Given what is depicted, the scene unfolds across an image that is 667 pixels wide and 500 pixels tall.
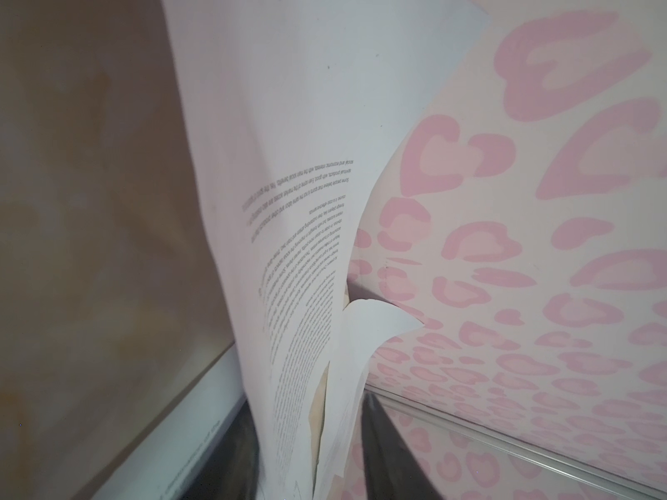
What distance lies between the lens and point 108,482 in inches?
2.92

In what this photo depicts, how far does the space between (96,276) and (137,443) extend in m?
0.054

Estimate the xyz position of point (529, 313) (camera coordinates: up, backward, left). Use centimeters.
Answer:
(-6.7, -34.0, -22.2)

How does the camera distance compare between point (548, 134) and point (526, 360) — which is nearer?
point (548, 134)

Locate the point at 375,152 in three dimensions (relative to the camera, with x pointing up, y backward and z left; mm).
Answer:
(69, -215, -31)

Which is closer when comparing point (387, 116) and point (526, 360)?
point (387, 116)

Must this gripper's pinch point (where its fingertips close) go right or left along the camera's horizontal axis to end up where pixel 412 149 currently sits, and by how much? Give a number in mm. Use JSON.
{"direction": "right", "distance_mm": 70}

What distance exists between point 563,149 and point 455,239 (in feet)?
0.353

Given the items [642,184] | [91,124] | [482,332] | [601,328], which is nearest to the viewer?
[91,124]

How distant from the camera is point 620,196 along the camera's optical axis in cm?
21.4

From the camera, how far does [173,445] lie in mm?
96

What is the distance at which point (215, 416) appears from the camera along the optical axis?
119 mm

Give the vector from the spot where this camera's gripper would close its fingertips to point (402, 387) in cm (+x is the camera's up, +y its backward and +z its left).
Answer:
(-26.9, -61.9, -17.7)

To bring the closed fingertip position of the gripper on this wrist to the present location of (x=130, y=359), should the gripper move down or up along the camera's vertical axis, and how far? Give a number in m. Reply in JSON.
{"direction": "up", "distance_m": 0.021}

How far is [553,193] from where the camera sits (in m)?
0.225

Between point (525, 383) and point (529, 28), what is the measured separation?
488mm

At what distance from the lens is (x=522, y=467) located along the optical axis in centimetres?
70.4

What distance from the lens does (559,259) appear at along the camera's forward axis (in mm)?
271

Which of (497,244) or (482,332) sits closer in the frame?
(497,244)

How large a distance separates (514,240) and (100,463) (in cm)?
30.7

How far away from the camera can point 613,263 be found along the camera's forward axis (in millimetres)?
259

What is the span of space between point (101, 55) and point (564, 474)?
3.270 ft

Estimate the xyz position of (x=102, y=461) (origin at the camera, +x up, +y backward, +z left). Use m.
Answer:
(-0.054, -0.072, 0.063)

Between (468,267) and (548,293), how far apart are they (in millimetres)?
81

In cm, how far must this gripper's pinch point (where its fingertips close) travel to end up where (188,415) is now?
4.8

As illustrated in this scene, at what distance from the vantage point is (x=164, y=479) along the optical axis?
95mm

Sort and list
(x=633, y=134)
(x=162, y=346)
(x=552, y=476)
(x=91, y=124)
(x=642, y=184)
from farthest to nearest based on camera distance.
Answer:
(x=552, y=476)
(x=642, y=184)
(x=633, y=134)
(x=162, y=346)
(x=91, y=124)
